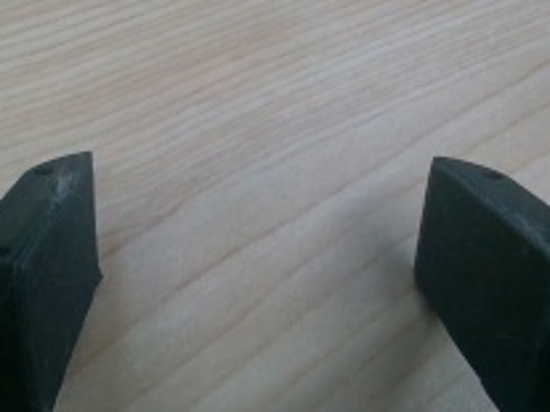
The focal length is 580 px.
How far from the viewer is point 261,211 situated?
0.114 m

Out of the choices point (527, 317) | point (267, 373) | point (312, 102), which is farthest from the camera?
point (312, 102)

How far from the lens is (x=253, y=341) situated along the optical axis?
0.103 metres

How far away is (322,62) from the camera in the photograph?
0.132 meters

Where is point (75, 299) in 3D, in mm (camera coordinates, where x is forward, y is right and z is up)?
(80, -29, -13)

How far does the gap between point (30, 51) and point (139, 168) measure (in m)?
0.041

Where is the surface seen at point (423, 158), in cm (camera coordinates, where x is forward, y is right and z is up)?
(12.3, 3.0, 1.0)

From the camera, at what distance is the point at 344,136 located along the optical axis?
0.124m

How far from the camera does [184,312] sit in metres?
0.104

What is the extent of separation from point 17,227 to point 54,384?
2.1 cm

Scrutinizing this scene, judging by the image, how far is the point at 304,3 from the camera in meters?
0.139

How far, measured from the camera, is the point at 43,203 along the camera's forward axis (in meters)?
0.074

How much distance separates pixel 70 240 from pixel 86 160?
16 mm

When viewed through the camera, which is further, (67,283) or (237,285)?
(237,285)

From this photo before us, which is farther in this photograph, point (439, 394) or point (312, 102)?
point (312, 102)

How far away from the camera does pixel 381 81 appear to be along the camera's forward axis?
13.1cm

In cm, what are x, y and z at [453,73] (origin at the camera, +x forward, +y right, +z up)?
(13.4, 4.0, 3.0)

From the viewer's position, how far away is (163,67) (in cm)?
12.7

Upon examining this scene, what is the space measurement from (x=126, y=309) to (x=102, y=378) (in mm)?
12

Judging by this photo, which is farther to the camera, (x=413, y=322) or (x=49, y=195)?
(x=413, y=322)

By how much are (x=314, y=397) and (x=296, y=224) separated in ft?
0.104

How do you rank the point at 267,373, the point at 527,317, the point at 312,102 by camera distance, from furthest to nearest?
1. the point at 312,102
2. the point at 267,373
3. the point at 527,317

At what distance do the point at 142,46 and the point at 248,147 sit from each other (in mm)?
36
